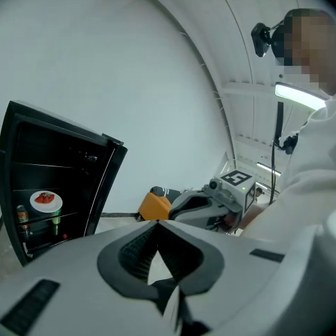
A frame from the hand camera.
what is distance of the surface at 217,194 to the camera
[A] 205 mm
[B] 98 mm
A

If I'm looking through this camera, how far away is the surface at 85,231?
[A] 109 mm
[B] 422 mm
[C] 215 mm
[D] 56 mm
B

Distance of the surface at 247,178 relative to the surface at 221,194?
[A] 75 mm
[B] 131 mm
A

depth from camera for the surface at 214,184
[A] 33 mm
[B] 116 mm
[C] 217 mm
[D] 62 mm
C

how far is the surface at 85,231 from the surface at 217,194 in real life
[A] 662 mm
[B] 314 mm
A

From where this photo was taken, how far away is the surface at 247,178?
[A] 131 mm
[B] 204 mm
B

